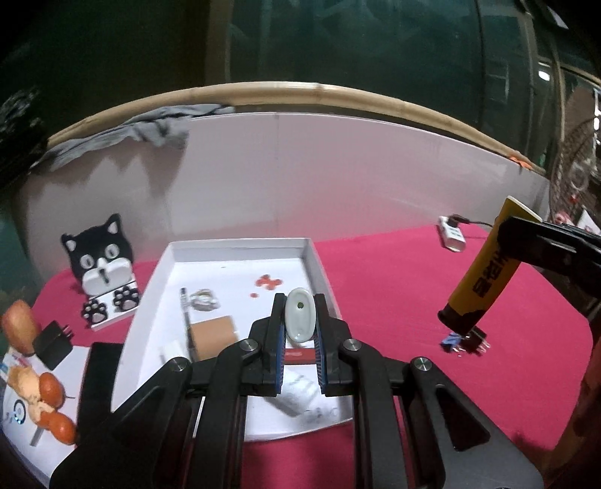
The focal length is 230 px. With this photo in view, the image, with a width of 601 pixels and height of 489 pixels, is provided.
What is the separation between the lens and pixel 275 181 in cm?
38.2

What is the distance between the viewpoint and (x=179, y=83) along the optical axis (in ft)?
1.056

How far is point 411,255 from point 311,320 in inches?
16.47

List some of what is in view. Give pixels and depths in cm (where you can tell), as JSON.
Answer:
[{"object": "black charger", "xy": [52, 340]}, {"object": "blue clip", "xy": [450, 340], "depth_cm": 25.5}, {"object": "tape roll", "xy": [212, 336], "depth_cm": 21.7}, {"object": "cat-shaped holder", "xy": [103, 263], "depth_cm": 27.6}, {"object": "red stick", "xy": [300, 354], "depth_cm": 24.5}, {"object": "white power strip", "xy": [452, 233], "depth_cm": 46.8}]

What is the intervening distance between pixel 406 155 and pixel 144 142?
1.624ft

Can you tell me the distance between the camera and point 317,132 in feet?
1.172

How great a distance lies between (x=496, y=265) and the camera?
82mm

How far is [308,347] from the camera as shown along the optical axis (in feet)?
0.832

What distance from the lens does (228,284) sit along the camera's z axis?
0.350 metres

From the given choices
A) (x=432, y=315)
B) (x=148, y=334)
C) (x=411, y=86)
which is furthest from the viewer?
(x=411, y=86)

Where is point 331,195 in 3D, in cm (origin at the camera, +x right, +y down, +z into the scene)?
(6.3, -9.8, 42.7)

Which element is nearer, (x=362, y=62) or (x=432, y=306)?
(x=432, y=306)

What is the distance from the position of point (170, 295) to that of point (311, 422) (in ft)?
0.885

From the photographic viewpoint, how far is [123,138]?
25.1cm

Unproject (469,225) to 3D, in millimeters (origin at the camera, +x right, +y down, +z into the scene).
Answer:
(535, -70, 576)

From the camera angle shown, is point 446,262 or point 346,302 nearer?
point 346,302

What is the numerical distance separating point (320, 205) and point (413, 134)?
260 mm

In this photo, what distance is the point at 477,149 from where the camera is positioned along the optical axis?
1.595 ft
